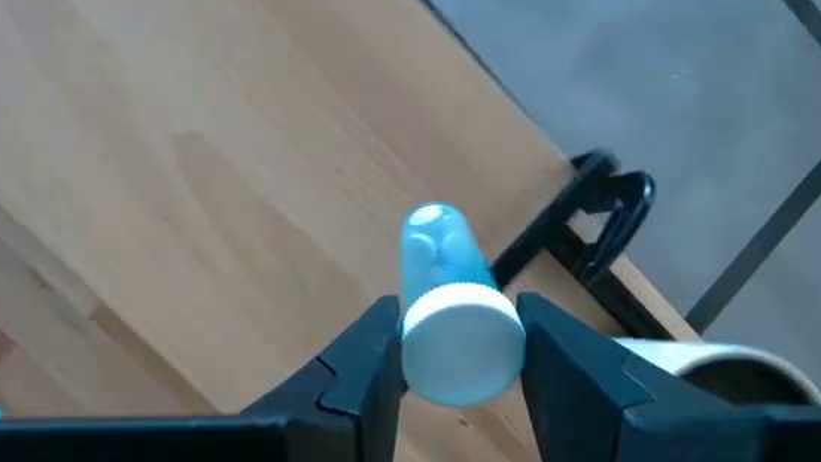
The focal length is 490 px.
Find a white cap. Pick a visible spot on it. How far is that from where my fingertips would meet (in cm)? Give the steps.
Where the fingertips would meet: pixel (464, 315), depth ≈ 10.9 cm
White cap: pixel (464, 334), depth ≈ 9.3 cm
Ahead = object depth - fingertip depth = 9.3 - 10.9 = -1.6 cm
Right of the fingertips ≈ -0.2 cm
Down from the fingertips ≈ 0.1 cm
Total distance = √(ahead² + right² + down²) = √((-1.6)² + (-0.2)² + 0.1²) = 1.6 cm
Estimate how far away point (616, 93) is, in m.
1.273
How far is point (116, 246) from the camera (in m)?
0.206
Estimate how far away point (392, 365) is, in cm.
8.3
